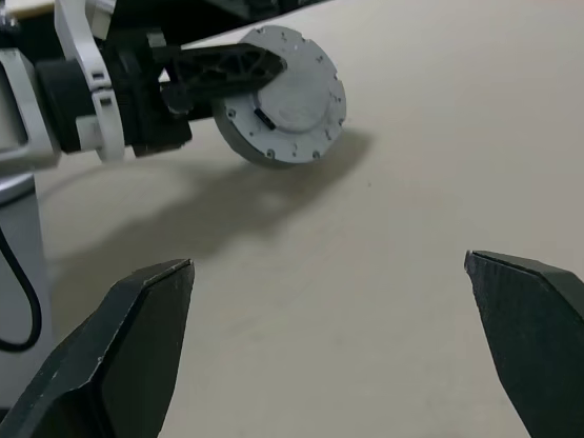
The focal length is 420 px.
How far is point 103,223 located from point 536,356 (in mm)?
267

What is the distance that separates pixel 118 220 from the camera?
279 mm

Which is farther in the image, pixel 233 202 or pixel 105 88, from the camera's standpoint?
pixel 233 202

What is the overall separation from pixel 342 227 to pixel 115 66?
0.152 m

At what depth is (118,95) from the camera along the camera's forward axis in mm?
197

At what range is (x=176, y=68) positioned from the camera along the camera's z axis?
0.681ft

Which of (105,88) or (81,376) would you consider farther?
(105,88)

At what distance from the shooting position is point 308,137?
257 millimetres

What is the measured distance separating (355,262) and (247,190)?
9.9 cm

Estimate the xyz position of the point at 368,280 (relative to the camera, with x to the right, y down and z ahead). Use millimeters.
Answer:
(41, 33, 217)

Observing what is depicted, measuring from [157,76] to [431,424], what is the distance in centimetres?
20.1

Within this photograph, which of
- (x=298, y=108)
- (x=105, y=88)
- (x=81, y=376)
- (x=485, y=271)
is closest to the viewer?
(x=81, y=376)

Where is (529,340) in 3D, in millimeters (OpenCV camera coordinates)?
(45, 23, 78)

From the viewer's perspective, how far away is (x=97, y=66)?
19.1cm

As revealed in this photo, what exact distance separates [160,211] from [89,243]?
5.0 centimetres

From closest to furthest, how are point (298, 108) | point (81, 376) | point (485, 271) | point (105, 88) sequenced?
point (81, 376) → point (485, 271) → point (105, 88) → point (298, 108)

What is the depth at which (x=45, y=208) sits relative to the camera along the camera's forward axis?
299 mm

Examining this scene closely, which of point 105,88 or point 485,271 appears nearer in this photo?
point 485,271

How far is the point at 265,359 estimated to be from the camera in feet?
0.618

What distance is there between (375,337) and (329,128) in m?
0.136

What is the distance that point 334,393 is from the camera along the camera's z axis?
0.173 metres

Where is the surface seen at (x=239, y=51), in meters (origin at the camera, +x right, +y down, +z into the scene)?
(-0.029, -0.092, 0.225)

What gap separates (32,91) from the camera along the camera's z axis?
0.180 meters
